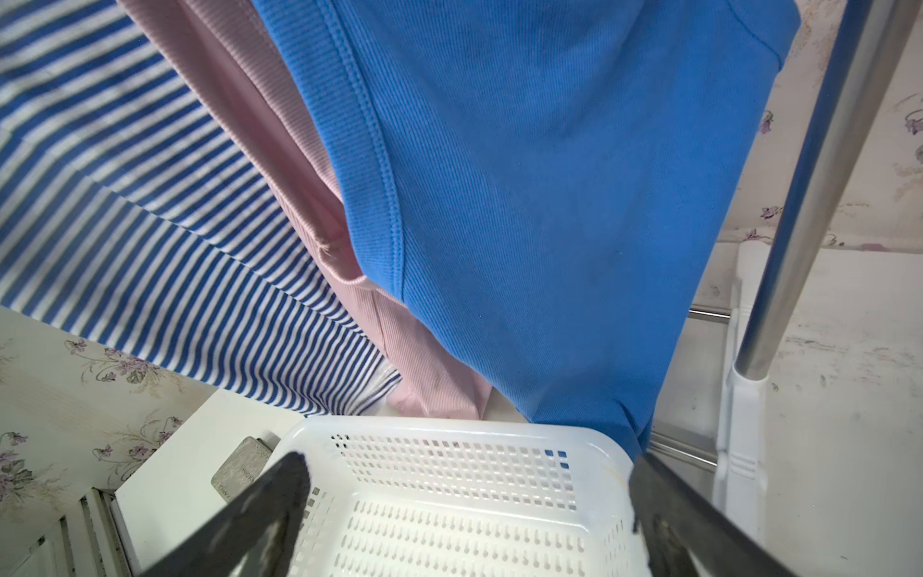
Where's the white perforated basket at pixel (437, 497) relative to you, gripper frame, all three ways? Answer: 3.1 centimetres to the left, 25.6 centimetres down, 15.3 centimetres forward
